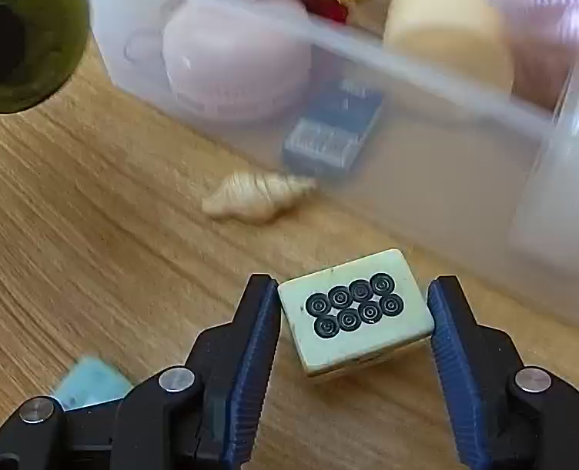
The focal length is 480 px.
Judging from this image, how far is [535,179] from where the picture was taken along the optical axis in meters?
0.104

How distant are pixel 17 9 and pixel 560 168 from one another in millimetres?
131

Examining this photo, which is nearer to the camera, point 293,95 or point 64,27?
point 64,27

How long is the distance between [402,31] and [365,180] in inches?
2.30

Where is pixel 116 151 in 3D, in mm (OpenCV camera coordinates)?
(-76, -34, 196)

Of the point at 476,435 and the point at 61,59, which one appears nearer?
the point at 476,435

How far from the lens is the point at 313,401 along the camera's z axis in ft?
0.453

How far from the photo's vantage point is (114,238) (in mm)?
172

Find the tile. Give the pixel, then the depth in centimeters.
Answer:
(354,321), 11.4 centimeters

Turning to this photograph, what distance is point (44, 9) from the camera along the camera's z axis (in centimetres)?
9.1

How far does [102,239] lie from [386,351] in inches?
4.47

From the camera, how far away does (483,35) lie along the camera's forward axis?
0.473 ft

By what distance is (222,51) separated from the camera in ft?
0.468

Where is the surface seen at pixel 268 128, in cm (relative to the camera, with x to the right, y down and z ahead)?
(-0.8, -3.7, 16.3)

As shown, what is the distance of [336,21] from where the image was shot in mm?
201

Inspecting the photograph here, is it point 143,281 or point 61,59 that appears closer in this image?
point 61,59

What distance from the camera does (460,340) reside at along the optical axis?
93mm
